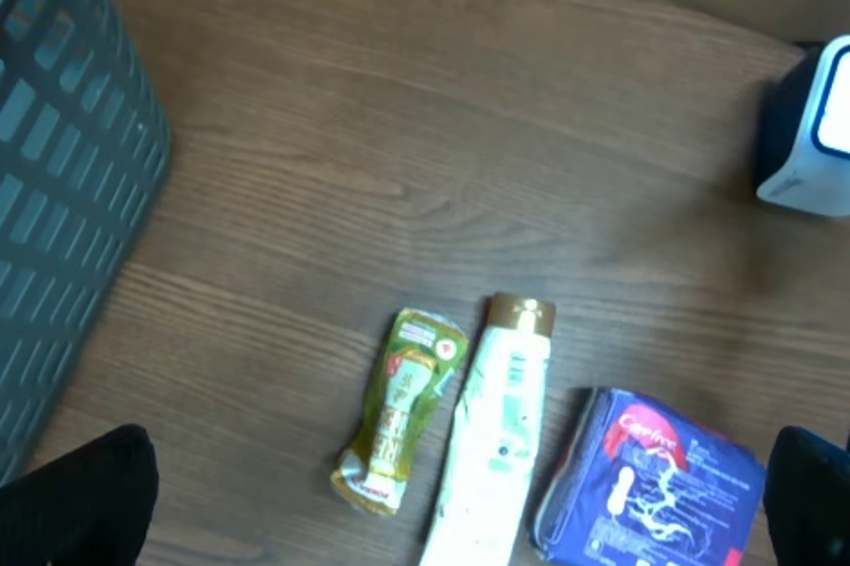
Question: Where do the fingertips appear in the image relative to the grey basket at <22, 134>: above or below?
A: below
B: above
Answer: A

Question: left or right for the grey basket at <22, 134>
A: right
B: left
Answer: B

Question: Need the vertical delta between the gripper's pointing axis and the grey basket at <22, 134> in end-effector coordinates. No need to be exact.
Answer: Up: 7 millimetres

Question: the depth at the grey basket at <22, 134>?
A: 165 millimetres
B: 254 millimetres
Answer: B

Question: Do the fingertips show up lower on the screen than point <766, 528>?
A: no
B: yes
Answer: A

